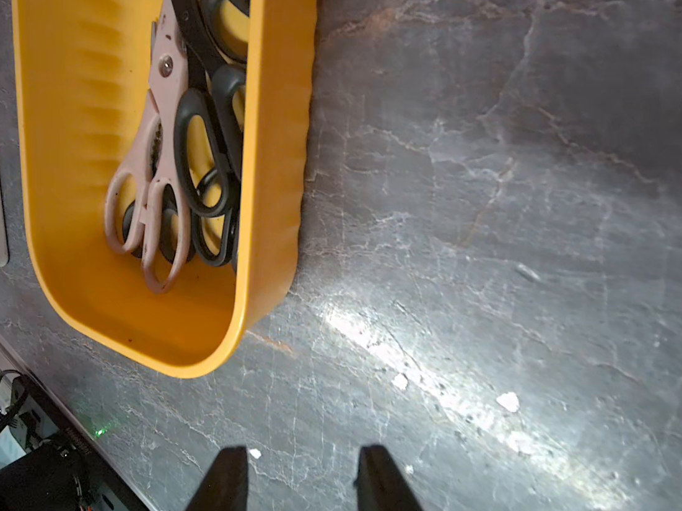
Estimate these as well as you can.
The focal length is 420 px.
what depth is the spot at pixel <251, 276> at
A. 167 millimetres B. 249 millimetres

A. 167 millimetres

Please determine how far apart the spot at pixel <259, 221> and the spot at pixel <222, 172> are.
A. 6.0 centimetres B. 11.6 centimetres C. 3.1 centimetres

A. 6.0 centimetres

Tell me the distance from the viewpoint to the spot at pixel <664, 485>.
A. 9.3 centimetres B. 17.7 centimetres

B. 17.7 centimetres

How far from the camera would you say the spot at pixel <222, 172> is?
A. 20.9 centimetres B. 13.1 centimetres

A. 20.9 centimetres

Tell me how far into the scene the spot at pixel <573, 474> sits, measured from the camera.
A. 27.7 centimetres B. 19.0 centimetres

B. 19.0 centimetres

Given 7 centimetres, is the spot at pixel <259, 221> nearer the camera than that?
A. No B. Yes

A. No

